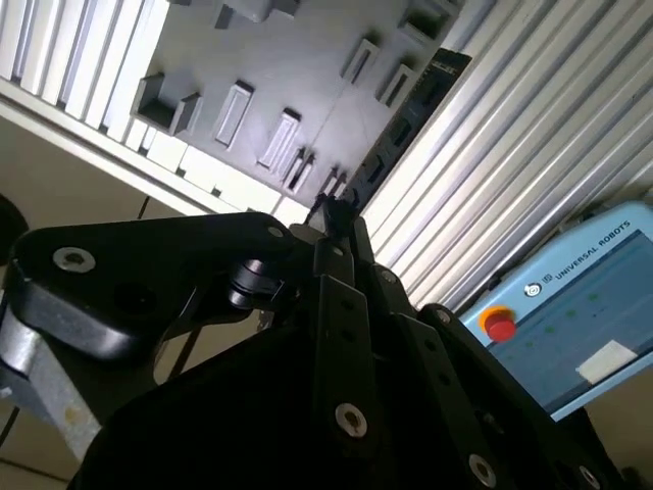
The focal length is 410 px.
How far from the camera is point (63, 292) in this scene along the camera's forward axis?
0.065 metres

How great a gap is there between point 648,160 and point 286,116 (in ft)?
1.136

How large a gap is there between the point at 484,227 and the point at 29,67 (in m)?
0.455

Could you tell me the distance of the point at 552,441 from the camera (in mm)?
81

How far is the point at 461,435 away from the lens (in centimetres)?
6.7

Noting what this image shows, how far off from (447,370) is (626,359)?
0.514m

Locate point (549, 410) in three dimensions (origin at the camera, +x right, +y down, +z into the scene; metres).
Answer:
(0.282, 0.210, 0.503)

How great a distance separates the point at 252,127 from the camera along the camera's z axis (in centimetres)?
36.8

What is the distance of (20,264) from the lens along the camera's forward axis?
0.215ft

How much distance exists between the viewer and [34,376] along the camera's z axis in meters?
0.070

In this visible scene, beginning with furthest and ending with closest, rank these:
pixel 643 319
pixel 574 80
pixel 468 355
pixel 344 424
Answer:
pixel 643 319 > pixel 574 80 > pixel 468 355 > pixel 344 424

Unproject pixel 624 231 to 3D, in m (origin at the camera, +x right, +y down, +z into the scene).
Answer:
(0.279, -0.012, 0.372)

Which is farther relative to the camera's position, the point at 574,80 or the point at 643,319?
the point at 643,319

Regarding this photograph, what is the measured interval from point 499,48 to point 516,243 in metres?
0.195

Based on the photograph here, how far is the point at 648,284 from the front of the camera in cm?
40.7

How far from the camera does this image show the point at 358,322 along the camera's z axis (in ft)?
0.290

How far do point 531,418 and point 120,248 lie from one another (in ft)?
0.300

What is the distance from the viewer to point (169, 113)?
354 mm

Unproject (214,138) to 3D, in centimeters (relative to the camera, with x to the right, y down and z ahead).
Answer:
(-10.1, -9.7, 36.7)

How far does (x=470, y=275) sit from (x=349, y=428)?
16.45 inches

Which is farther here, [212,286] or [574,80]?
[574,80]

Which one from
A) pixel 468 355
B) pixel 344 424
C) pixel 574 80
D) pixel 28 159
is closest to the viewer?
pixel 344 424

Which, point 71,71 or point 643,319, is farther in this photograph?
point 643,319
